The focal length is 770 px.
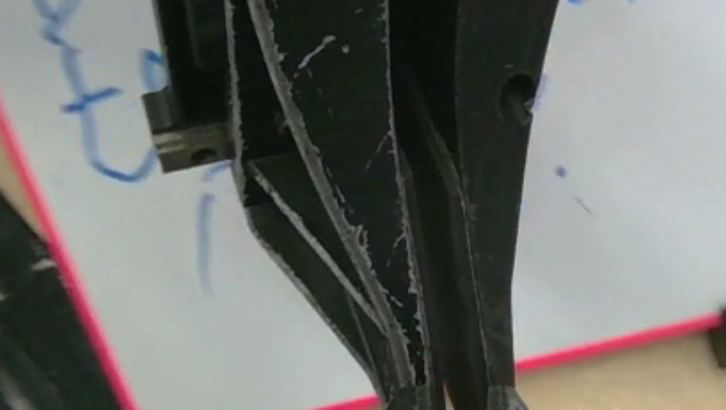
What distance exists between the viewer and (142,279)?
36.0 centimetres

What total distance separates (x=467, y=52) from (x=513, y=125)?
1.8 centimetres

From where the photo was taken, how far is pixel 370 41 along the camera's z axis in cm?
12.3

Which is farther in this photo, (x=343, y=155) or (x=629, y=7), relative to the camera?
(x=629, y=7)

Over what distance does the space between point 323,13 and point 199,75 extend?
0.060 m

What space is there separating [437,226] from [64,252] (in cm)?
25.7

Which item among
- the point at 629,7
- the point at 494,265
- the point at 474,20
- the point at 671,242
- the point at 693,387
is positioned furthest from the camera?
the point at 693,387

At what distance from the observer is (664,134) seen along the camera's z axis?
12.13 inches

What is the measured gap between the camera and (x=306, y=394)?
1.200ft

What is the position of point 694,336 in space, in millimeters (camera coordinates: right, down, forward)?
(160, 63, 350)

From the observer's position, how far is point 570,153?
317 mm

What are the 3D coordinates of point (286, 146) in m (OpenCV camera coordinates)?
(-0.015, -0.012, 0.163)

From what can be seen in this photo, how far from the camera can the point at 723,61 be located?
0.298 meters

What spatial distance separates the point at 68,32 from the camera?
0.333 meters

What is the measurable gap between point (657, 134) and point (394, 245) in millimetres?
206

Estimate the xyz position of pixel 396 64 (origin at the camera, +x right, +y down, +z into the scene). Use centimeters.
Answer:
(0.7, -2.5, 14.1)

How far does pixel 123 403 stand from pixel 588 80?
0.260 m

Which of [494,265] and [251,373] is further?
[251,373]

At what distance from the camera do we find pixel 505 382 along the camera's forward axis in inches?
6.13

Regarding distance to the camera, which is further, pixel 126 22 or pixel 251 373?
pixel 251 373

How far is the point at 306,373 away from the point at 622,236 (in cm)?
15.8

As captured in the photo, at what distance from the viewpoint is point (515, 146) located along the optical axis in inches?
5.58

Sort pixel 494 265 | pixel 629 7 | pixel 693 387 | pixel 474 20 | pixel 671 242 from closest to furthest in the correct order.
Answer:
pixel 474 20, pixel 494 265, pixel 629 7, pixel 671 242, pixel 693 387
